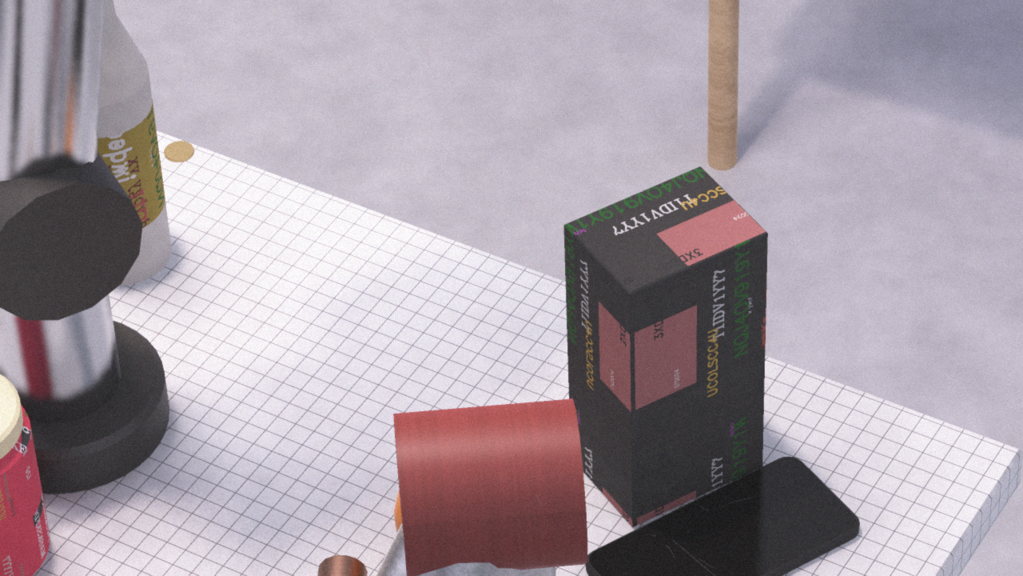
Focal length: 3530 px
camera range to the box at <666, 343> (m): 1.86
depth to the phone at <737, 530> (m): 1.93
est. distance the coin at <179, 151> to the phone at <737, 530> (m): 0.47
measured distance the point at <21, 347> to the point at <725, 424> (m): 0.39
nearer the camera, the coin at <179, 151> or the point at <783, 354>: coin at <179, 151>
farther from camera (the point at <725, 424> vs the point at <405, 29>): point at <405, 29>
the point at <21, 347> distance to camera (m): 1.93
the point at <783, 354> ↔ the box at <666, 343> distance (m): 1.28
